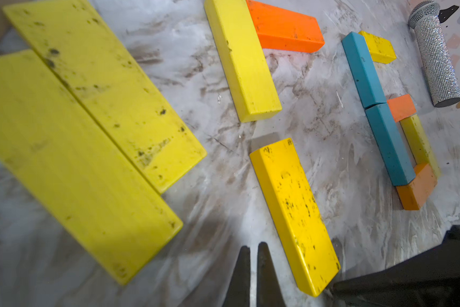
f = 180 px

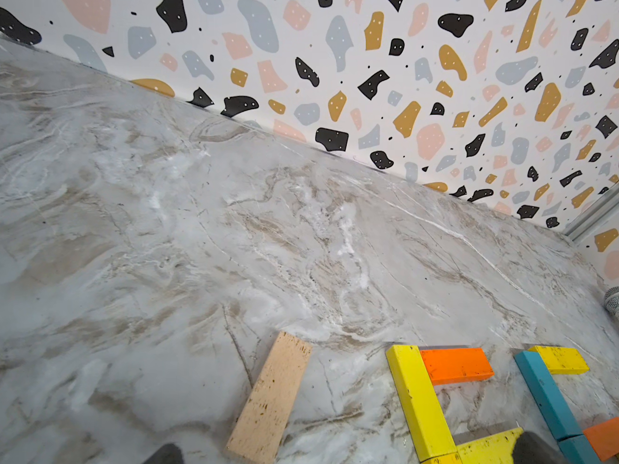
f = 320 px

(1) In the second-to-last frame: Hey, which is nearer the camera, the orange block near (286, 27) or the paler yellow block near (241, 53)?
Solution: the paler yellow block
